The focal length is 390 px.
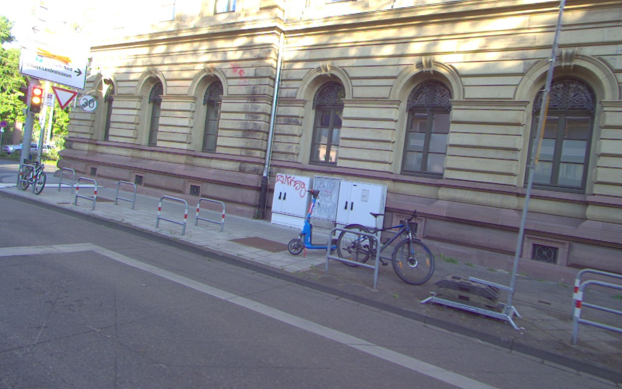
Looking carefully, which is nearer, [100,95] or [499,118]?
[499,118]

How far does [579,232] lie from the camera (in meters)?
7.56

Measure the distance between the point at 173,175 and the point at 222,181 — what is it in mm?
2485

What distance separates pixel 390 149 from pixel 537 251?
4.04 metres

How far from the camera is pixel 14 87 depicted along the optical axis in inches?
2525

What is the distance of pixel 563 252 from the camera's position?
308 inches

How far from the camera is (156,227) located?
875cm

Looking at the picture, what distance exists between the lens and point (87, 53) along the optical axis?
47.7ft

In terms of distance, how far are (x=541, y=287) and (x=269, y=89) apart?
8714mm

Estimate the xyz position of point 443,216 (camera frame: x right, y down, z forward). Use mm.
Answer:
(3082, 487, 9060)

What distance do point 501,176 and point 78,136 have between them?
1726 cm

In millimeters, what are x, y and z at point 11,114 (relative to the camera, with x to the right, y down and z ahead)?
(-38212, -9845, 52231)

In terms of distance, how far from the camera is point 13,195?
11.5m

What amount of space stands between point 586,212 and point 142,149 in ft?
47.8

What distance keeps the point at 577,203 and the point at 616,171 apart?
97 cm

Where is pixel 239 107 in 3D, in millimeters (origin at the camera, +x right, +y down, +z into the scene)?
(-2249, -2625, 12507)

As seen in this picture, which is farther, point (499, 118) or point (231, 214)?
point (231, 214)

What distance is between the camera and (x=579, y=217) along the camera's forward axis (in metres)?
8.04

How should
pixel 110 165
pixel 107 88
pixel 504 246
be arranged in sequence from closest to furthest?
pixel 504 246 < pixel 110 165 < pixel 107 88

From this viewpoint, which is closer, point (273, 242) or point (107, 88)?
point (273, 242)

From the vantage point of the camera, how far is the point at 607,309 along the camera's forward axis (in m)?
6.07

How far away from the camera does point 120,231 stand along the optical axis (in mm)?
8563

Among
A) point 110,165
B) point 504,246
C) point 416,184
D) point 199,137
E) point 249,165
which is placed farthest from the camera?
point 110,165
